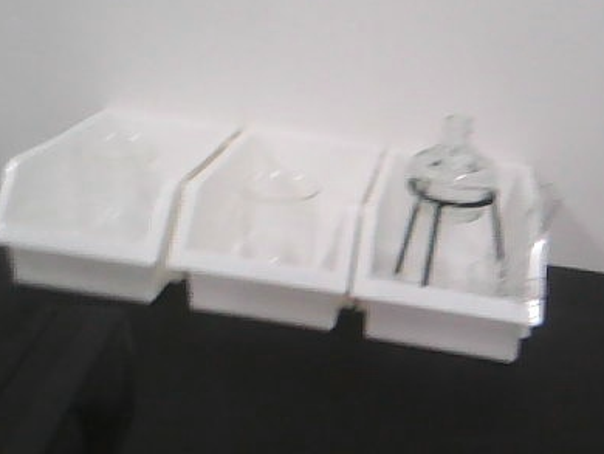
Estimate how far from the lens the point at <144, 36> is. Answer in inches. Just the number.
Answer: 32.9
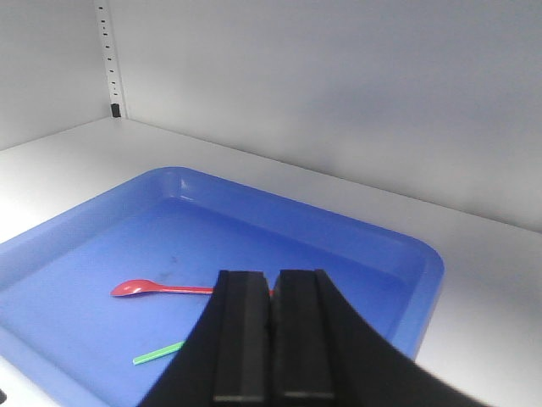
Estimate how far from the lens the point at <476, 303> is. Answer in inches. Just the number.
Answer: 13.4
